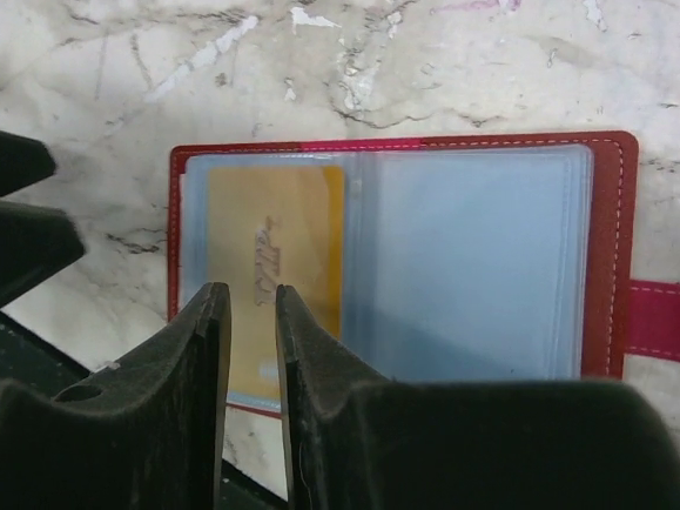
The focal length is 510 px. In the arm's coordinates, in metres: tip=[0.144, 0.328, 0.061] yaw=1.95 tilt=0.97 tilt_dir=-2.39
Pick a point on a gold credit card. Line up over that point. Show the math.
Gold credit card: at (274, 222)
Where the gripper would land: (311, 282)
Gap right in the image ≈ -0.012 m
Gap up in the image ≈ 0.022 m
Image right, in the arm's axes = (cos(yaw), sin(yaw)) = (cos(1.95), sin(1.95)) = (-0.370, 0.929)
Image up, in the arm's axes = (-sin(yaw), cos(yaw)) = (-0.929, -0.370)
Move = gap right × image right + gap up × image up = -0.012 × (-0.370, 0.929) + 0.022 × (-0.929, -0.370) = (-0.016, -0.019) m
New position = tip + move = (0.144, 0.328) + (-0.016, -0.019) = (0.128, 0.309) m
Distance to move = √((-0.016)² + (-0.019)²) = 0.025 m
Lined up before moving (within 0.02 m)? 0.025 ≥ 0.02, so no
